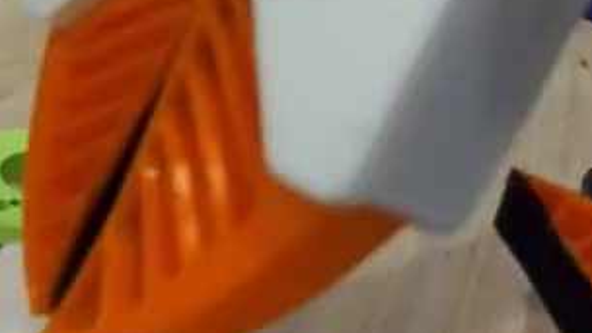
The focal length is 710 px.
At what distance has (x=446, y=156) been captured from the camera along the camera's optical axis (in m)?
0.07

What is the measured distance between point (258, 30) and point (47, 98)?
1.77 inches

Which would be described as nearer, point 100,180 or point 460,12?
point 460,12

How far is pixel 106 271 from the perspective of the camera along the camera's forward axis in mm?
90

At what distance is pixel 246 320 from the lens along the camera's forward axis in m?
0.09

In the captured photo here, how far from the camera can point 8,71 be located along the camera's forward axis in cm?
47.4

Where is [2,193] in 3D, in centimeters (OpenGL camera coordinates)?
(-15.3, -1.4, -35.4)

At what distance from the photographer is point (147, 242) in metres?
0.09

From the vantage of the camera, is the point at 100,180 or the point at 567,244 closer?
the point at 100,180

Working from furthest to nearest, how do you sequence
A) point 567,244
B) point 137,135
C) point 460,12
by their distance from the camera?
1. point 567,244
2. point 137,135
3. point 460,12

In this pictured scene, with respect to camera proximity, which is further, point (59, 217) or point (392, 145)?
point (59, 217)

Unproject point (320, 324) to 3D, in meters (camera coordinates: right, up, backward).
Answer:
(0.012, -0.081, -0.375)

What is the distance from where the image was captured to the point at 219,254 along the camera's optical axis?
0.262 feet

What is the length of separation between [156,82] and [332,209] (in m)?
0.04

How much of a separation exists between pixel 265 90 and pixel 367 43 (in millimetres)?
11

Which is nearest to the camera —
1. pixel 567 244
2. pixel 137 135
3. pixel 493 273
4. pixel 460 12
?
pixel 460 12

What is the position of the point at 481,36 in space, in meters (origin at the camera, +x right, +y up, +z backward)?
(0.016, 0.012, -0.067)

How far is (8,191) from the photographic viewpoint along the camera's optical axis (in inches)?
14.03

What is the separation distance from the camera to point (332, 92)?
6.6 centimetres

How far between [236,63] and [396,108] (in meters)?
0.03

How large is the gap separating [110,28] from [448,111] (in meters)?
0.05

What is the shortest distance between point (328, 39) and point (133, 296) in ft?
0.14

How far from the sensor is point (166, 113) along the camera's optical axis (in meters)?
0.09
